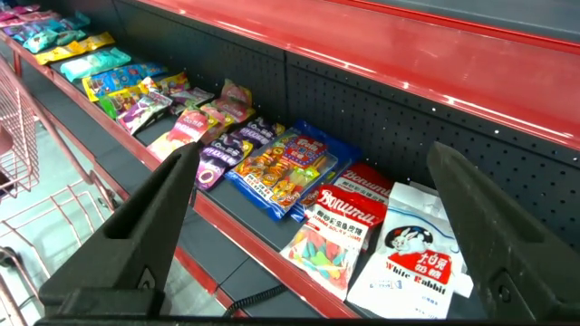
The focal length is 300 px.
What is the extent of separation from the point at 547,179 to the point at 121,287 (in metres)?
0.580

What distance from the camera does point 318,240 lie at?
506 mm

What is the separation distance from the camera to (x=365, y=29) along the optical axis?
17.9 centimetres

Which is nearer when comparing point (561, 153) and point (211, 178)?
point (561, 153)

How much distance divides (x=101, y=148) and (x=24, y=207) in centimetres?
39.5

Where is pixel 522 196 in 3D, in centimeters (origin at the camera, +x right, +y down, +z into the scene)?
(38.0, 5.0, 49.4)

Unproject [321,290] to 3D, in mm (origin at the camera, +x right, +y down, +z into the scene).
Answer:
(48, 199, 479)

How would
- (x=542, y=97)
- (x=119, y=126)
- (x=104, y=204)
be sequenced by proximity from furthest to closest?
(x=104, y=204) > (x=119, y=126) > (x=542, y=97)

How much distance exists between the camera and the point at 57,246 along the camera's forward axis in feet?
3.691

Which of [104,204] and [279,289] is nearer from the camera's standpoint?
[279,289]

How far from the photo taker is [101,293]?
0.064 meters

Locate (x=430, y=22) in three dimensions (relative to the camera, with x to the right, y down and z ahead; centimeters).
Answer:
(7.3, -7.6, 15.8)

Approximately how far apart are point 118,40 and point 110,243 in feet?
4.646

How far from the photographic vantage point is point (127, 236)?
8.3 cm

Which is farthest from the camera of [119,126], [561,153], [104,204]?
[104,204]

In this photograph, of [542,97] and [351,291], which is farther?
[351,291]

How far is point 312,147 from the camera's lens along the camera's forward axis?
2.139 ft

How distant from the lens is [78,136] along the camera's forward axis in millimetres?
1424

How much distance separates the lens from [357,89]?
57.8 centimetres

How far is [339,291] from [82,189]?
49.80 inches

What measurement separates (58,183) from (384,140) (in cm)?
149.4

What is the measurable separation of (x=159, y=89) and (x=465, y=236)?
0.952 meters

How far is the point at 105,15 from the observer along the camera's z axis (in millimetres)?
1161
